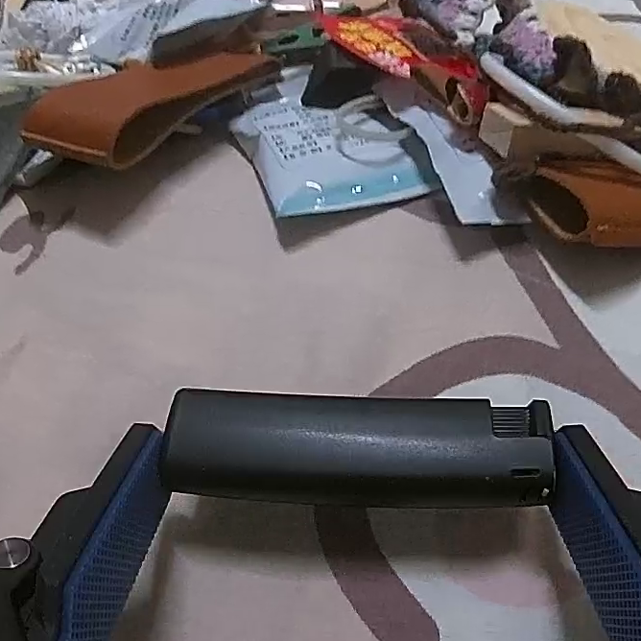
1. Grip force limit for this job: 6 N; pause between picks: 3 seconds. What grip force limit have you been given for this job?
My grip force limit is 6 N.
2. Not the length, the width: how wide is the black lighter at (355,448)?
The black lighter at (355,448): about 0.8 inches.
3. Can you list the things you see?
Black lighter, brown straps, plastic packets, red packet, patterned cloth, gripper fingers
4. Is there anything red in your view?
Yes, near the top.
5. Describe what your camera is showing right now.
Two blue-padded gripper jaws hold an object above a pale patterned fabric, with a jumble of small items piled up behind it.
